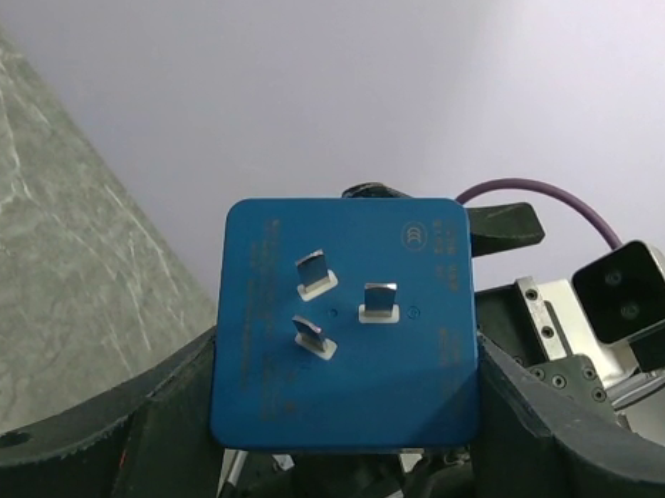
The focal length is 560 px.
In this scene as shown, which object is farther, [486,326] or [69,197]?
[69,197]

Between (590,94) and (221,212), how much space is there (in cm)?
49.7

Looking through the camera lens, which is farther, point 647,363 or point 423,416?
point 647,363

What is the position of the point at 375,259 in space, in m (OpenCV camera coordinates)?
(0.010, 0.003, 0.128)

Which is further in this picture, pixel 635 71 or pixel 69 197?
pixel 635 71

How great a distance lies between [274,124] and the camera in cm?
71.1

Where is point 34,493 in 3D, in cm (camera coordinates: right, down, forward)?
(-3.3, 2.7, 6.2)

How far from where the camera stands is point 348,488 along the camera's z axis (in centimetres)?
45.4

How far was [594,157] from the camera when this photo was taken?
715mm

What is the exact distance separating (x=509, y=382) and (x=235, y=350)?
58 millimetres

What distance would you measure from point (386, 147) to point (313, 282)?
60.7 centimetres

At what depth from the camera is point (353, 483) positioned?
1.492 feet

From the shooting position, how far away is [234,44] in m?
0.69

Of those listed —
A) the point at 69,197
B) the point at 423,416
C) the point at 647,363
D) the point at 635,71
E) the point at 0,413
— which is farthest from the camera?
the point at 635,71

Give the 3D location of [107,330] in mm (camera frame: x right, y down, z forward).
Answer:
(-203, 75, 518)

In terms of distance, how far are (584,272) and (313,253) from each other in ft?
0.66

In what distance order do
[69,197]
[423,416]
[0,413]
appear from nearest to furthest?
[423,416] → [0,413] → [69,197]

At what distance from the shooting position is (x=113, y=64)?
0.71m

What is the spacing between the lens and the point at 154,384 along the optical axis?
104mm

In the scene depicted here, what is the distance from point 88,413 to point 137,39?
2.280 feet

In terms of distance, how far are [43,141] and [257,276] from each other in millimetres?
577

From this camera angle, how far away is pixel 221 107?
71.0cm

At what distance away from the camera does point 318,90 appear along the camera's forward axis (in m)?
0.70
